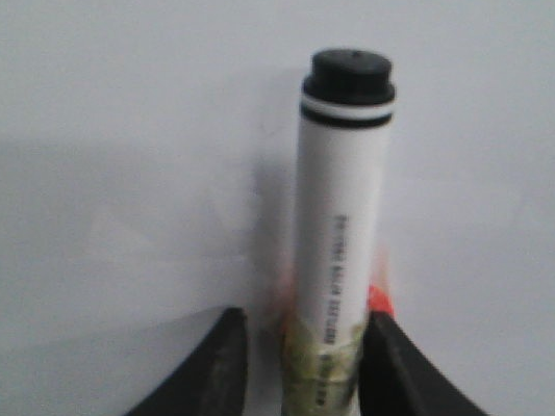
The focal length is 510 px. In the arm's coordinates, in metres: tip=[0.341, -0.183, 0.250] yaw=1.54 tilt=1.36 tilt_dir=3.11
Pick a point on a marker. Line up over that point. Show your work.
Marker: at (347, 97)
Going straight down, the gripper lands at: (306, 346)
Error right in the picture ≈ 0.001 m
Error up in the picture ≈ -0.007 m (as if seen from straight overhead; perspective puts the point's pixel above the landing spot)
Picture right, in the arm's axes = (cos(yaw), sin(yaw)) = (cos(1.54), sin(1.54)) = (0.031, 1.000)
Picture up, in the arm's axes = (-sin(yaw), cos(yaw)) = (-1.000, 0.031)
Move = error right × picture right + error up × picture up = 0.001 × (0.031, 1.000) + (-0.007) × (-1.000, 0.031) = (0.007, 0.001) m
Target = tip + move = (0.341, -0.183) + (0.007, 0.001) = (0.348, -0.182) m
Length of the move = √(0.007² + 0.001²) = 0.007 m
Lined up before the move (within 0.02 m)? 0.007 < 0.02, so yes
